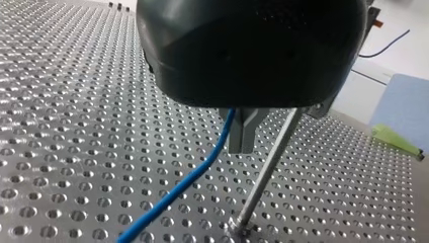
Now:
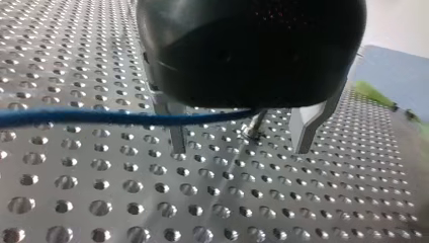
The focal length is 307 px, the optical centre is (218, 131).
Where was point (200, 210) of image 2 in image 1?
out of view
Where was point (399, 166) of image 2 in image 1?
out of view
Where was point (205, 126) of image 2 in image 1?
[189, 223]
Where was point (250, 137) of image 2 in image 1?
[237, 233]
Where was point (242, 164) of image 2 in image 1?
out of view
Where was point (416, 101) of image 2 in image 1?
out of view
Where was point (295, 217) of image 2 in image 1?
out of view
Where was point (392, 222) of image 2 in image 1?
out of view
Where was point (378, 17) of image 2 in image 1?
[408, 45]
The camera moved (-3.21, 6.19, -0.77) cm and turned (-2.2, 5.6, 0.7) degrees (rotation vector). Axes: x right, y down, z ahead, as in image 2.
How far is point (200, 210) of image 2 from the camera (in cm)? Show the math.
Same point in image 1: out of view, so can't triangulate
Depth ≈ 14.8 cm
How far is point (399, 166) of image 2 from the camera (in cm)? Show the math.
Same point in image 1: out of view, so can't triangulate
Depth ≈ 30.4 cm
